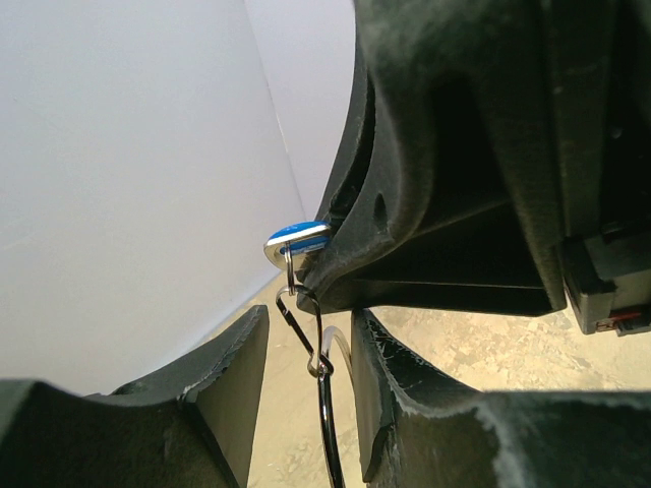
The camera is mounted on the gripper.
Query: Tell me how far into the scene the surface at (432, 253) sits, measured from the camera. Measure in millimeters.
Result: 104 millimeters
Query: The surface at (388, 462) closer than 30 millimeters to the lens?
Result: no
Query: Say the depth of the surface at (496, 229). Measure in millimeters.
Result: 98 millimeters
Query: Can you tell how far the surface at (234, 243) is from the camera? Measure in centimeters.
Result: 78.4 centimeters
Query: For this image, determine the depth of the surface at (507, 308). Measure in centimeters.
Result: 11.1 centimeters
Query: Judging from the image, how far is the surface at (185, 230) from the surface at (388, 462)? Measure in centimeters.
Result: 68.6 centimeters
